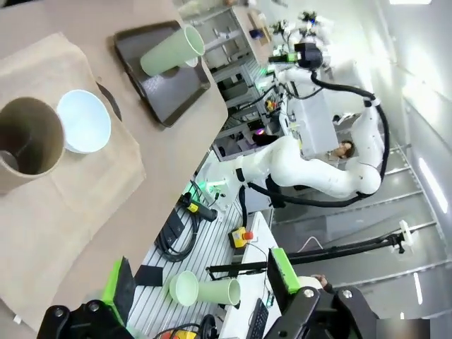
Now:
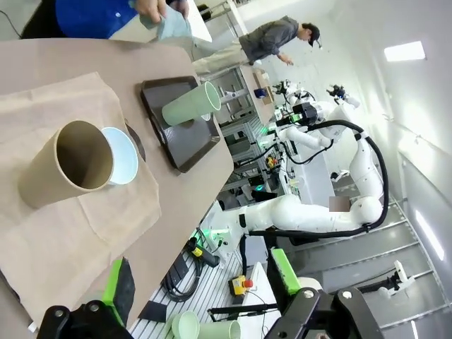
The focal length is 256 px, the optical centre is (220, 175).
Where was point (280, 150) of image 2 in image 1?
[280, 92]
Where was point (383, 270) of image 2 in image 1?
[386, 218]
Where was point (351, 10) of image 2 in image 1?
out of view
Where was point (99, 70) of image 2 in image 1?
[64, 29]
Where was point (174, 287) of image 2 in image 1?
[170, 247]
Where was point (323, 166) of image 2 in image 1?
[324, 109]
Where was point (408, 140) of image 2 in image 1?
[412, 85]
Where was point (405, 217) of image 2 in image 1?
[408, 164]
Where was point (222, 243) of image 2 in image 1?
[220, 195]
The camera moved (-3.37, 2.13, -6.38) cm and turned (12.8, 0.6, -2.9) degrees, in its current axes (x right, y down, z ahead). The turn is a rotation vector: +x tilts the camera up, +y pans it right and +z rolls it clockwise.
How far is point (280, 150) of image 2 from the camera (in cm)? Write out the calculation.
Same point in image 1: (280, 92)
Lens distortion: too large to triangulate
Depth by eye ≈ 268.3 cm
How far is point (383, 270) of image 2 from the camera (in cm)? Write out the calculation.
Same point in image 1: (386, 218)
Lens distortion: too large to triangulate
Depth by eye ≈ 262.6 cm
